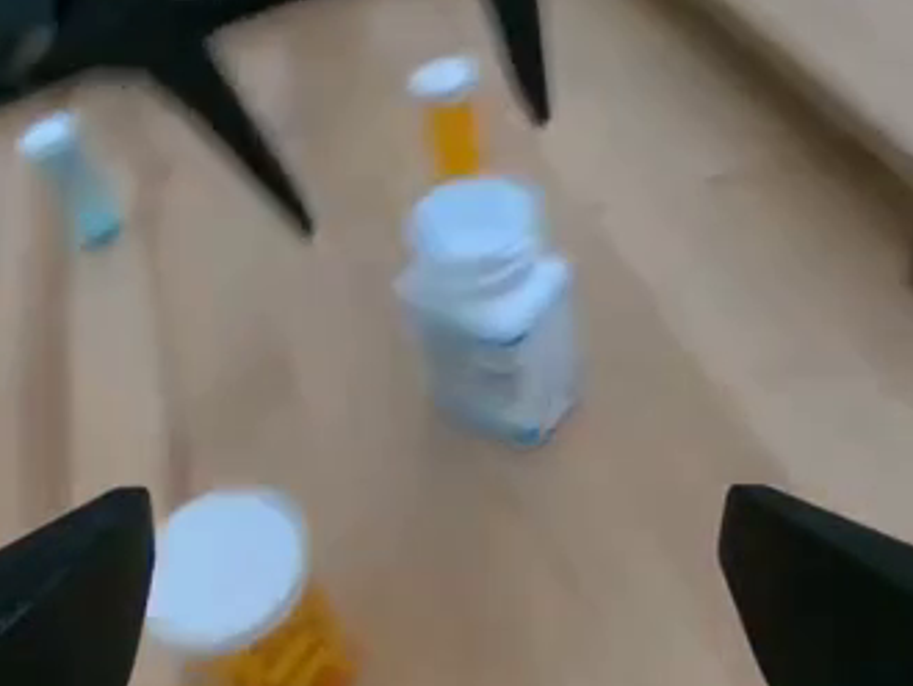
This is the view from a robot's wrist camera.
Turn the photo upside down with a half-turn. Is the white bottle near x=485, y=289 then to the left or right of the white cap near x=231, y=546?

left

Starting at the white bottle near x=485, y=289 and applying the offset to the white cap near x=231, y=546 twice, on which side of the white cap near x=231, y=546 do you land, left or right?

left

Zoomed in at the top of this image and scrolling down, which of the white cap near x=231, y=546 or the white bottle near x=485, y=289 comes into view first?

the white bottle

